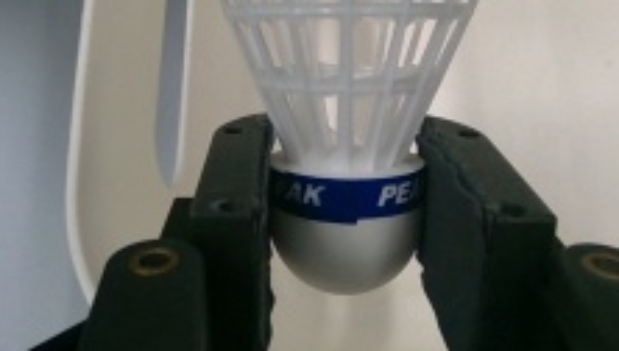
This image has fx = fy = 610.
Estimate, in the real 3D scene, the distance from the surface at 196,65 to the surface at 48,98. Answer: Just about 5.0 in.
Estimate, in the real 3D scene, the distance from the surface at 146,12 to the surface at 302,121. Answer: Just about 3.1 in.
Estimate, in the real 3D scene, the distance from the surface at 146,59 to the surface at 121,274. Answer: Just about 3.2 in.
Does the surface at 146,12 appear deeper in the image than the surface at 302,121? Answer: yes
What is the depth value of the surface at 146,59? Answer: Estimated at 5.4 in.
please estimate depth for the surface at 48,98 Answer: Roughly 10.6 in.
